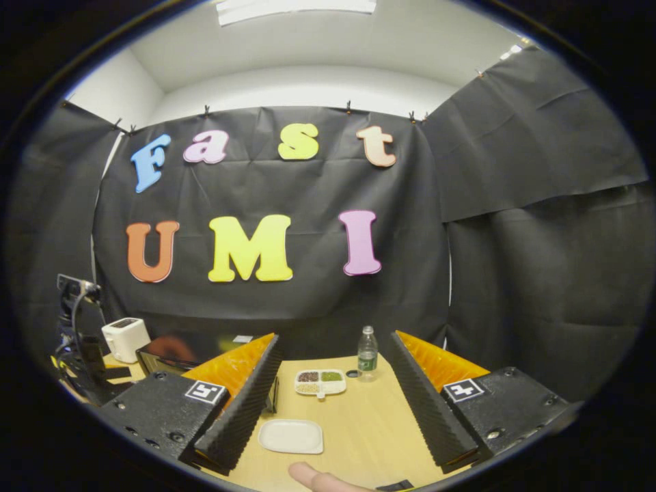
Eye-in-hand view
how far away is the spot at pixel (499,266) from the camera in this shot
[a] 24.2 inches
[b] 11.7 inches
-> a
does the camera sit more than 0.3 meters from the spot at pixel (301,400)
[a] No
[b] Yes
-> b
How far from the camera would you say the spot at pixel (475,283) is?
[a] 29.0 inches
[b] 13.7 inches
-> a
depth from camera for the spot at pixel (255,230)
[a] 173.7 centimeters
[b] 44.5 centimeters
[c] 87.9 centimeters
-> c
